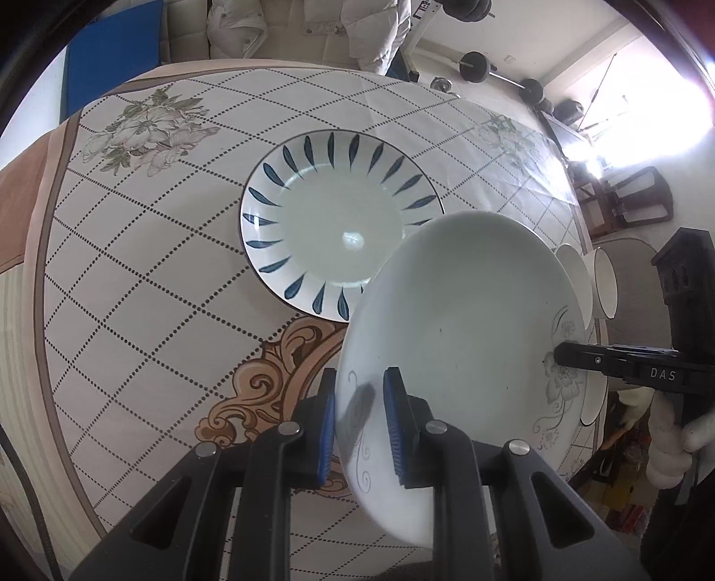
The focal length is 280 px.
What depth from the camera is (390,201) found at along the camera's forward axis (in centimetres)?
25.1

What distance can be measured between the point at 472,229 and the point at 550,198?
1.200 ft

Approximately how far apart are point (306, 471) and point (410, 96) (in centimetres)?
40.6

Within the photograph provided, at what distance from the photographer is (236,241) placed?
207mm

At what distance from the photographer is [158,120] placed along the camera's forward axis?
18.9 cm

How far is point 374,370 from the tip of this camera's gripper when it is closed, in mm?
12

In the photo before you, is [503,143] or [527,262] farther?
[503,143]

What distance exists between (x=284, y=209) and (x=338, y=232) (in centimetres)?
5.1

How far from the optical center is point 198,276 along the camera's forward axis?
0.636ft

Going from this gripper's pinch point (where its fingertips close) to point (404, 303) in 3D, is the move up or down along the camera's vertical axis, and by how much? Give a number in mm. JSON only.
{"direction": "up", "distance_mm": 35}

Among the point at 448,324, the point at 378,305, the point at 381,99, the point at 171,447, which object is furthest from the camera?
the point at 381,99

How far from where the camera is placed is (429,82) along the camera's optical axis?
1.308 meters

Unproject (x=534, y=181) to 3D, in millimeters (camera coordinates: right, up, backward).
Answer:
(283, 197, -343)

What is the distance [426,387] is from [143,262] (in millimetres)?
239

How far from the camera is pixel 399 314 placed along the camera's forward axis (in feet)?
0.422

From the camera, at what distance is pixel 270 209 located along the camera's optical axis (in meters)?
0.209

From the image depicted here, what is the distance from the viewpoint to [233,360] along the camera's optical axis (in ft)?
0.639

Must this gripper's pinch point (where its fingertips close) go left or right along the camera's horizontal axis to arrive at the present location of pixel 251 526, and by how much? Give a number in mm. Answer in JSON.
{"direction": "left", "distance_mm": 22}

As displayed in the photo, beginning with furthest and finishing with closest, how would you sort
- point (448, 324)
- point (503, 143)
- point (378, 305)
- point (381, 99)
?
point (503, 143) > point (381, 99) > point (448, 324) > point (378, 305)

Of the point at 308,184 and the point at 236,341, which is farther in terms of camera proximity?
the point at 308,184

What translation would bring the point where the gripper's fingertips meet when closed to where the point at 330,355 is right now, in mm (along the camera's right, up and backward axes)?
(-24, -7, -88)

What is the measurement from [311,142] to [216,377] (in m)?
0.216

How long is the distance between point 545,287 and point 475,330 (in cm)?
7.0

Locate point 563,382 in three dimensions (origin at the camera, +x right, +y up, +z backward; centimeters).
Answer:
(16.0, -6.2, -16.4)

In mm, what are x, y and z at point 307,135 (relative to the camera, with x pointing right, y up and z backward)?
(-45, 148, -204)

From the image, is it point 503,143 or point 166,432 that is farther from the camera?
point 503,143

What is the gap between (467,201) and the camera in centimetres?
28.5
